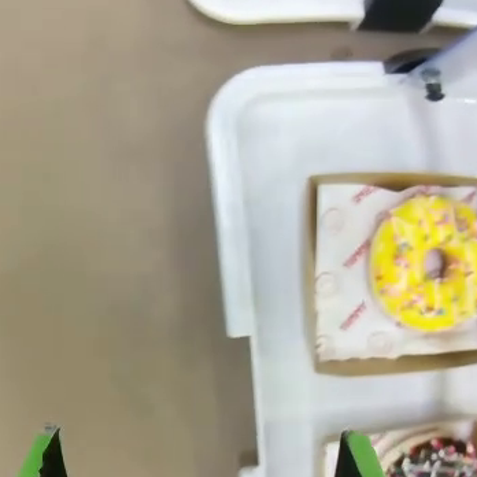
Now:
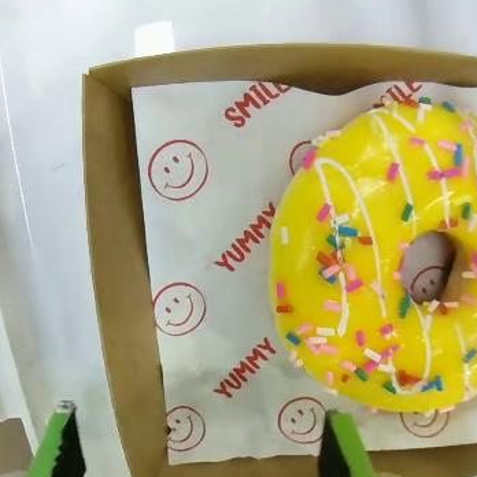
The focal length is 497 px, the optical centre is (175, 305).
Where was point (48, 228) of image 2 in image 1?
[269, 243]
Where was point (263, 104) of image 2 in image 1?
[367, 195]
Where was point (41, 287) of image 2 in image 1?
[263, 271]
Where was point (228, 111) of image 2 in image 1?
[353, 197]
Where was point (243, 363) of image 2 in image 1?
[352, 314]
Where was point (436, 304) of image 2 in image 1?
[439, 279]
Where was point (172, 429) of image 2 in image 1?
[319, 345]
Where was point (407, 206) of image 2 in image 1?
[426, 235]
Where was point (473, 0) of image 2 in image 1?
[456, 145]
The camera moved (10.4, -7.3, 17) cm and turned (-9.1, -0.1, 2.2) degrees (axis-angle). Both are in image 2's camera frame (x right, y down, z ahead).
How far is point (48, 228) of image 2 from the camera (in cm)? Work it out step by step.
In image 1: (269, 243)
Lens distortion: small
With the camera's turn undone = (269, 243) rotated by (9.1, 0.1, -2.2) degrees = (269, 157)
Disparity in x = 269 - 48 = 221 px
Pixels from centre = 269 - 175 = 94 px
Depth = (focal length · move right - pixels from centre · move ahead) / disparity = (497 · 10.4 - 94 · 17) / 221 = (5168.8 - 1598) / 221 = 3570.8 / 221 = 16.2 cm
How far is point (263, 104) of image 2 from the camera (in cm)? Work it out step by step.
In image 1: (367, 195)
Lens distortion: too large to triangulate
Estimated depth ≈ 13.4 cm
